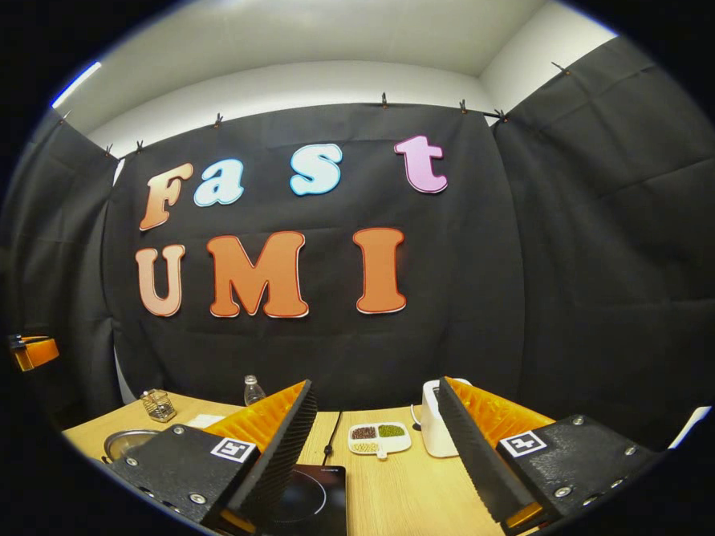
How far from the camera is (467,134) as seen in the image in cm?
94.5

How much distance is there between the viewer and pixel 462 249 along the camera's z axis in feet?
2.856

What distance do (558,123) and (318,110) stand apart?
101.6cm

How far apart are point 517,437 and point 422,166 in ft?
3.316

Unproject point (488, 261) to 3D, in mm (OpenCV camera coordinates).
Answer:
(481, -26, 858)

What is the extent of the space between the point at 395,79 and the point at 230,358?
71.83 inches

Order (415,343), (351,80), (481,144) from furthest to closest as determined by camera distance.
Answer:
1. (351,80)
2. (481,144)
3. (415,343)

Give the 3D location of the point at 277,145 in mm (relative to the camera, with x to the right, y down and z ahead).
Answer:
(-334, -566, 902)

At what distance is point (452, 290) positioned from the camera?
33.48 inches

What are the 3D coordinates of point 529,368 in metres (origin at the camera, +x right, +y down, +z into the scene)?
(0.655, 0.440, 0.750)

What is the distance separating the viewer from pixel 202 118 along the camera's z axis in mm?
998

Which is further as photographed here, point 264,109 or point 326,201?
point 264,109

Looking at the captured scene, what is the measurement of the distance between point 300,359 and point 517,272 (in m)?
0.875

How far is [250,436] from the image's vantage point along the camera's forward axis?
0.077 m

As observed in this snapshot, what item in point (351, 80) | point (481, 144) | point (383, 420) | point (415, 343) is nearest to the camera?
point (383, 420)

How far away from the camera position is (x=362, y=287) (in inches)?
33.07

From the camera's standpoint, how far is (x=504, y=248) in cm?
86.0

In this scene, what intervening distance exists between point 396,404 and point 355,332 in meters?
0.346

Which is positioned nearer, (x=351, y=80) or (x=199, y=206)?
(x=199, y=206)

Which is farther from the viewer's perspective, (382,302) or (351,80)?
(351,80)

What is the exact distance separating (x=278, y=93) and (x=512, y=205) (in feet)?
4.459

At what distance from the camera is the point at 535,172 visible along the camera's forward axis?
2.586ft

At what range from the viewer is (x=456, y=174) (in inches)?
35.87
